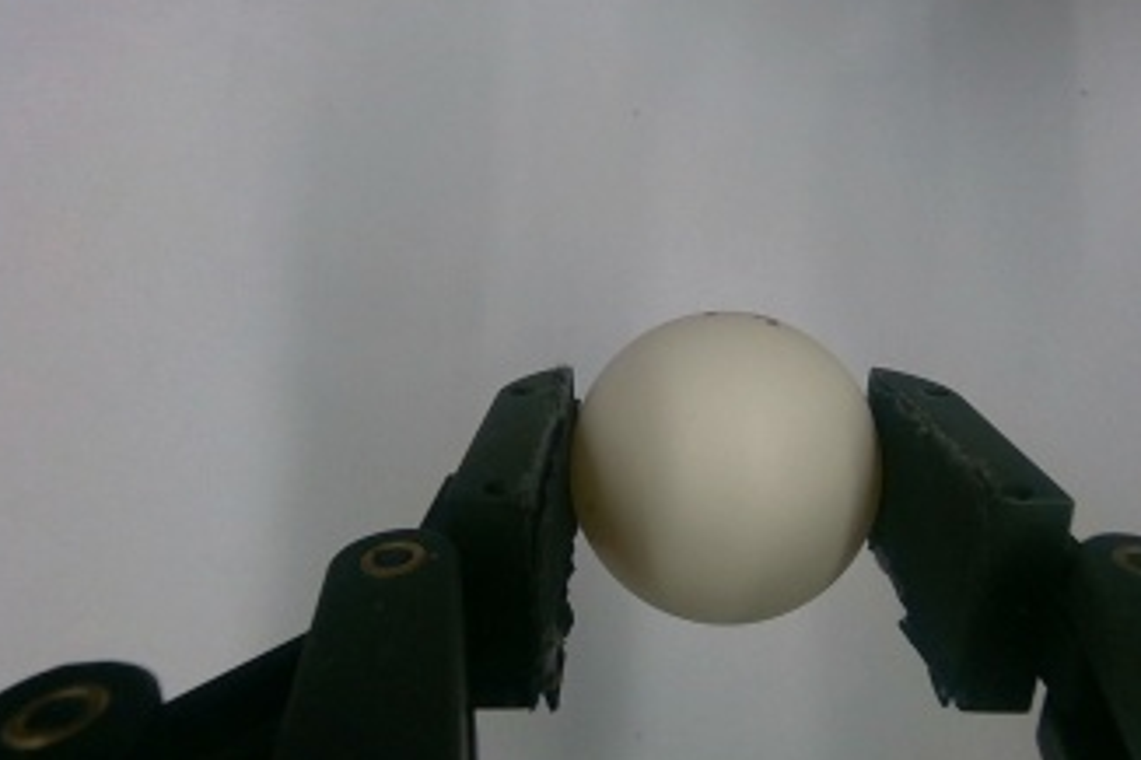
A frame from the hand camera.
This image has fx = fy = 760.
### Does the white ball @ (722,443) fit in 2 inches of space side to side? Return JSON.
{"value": true}

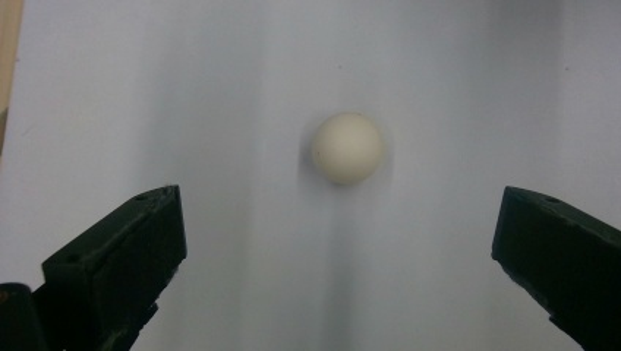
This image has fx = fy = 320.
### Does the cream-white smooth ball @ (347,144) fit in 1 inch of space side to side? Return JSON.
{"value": false}

